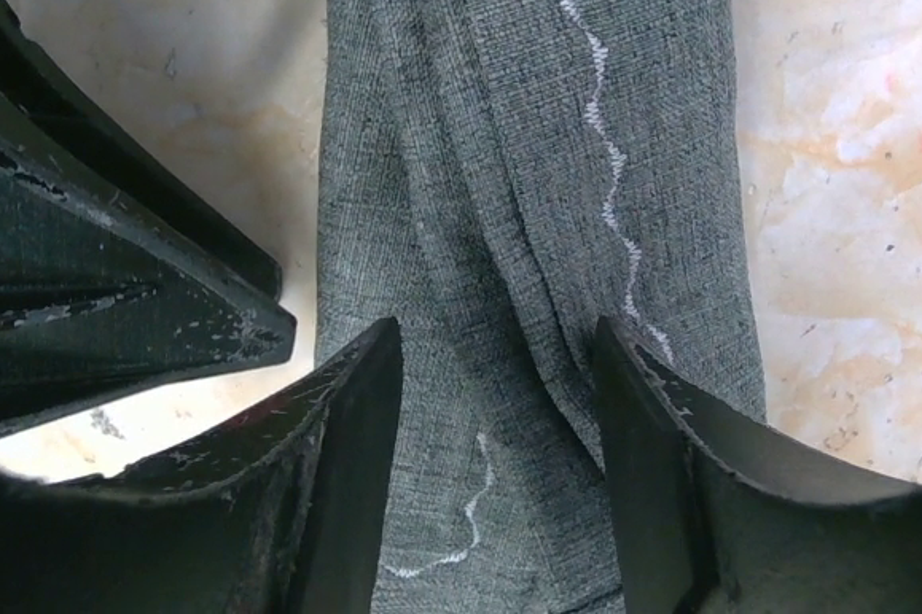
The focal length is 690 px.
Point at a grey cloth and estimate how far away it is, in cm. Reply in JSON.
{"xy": [532, 188], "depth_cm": 13.9}
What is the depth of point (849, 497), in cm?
6.0
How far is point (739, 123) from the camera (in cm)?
16.8
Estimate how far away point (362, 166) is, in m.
0.153
